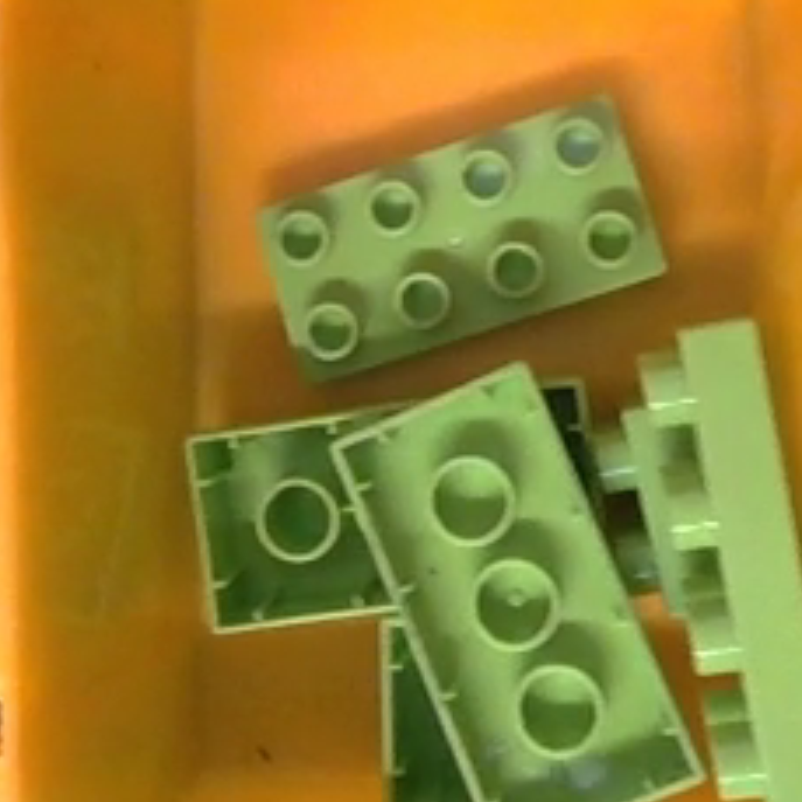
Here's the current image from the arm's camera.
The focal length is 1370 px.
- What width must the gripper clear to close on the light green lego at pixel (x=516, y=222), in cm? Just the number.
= 3.1
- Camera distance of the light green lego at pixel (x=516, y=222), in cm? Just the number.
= 22.6
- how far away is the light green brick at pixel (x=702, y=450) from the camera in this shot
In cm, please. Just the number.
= 16.9
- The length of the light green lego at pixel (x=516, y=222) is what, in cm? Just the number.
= 6.3
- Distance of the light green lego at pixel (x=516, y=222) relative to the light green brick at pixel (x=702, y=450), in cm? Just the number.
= 6.6
